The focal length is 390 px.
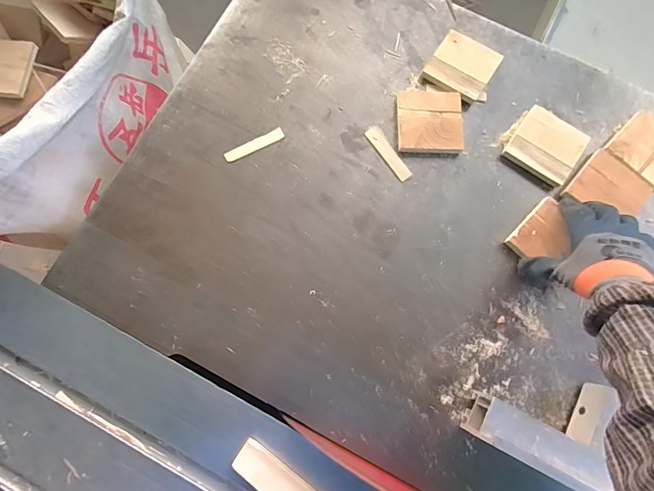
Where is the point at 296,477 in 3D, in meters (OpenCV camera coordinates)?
(-0.037, 0.278, 0.467)

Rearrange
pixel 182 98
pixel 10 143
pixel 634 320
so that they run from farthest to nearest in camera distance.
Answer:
1. pixel 182 98
2. pixel 10 143
3. pixel 634 320

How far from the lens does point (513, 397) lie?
50.9 centimetres

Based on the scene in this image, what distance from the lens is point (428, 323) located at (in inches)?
20.36

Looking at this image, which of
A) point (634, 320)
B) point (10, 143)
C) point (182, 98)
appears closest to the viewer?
point (634, 320)

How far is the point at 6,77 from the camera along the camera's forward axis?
576mm

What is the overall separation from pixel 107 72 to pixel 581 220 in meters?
0.66

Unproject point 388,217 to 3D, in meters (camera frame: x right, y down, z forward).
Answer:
(0.082, -0.038, 0.541)

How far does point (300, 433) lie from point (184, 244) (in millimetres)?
281

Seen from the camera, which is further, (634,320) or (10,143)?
(10,143)

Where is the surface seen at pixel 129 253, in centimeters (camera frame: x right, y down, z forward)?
(-26.2, 1.1, 49.9)

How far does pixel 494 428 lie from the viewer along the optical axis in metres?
0.45

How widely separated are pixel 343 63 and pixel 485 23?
9.18 inches

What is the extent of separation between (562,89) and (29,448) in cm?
86.3

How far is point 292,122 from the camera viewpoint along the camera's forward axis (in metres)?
0.56

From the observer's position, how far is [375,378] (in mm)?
494

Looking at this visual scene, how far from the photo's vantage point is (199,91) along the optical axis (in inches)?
22.00

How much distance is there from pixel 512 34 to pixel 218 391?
67.9 cm

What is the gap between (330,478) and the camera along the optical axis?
47.2cm

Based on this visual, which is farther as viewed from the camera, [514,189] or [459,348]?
[514,189]

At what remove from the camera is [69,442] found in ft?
1.46

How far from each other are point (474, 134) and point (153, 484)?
0.62 m

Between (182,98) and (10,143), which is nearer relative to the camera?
(10,143)
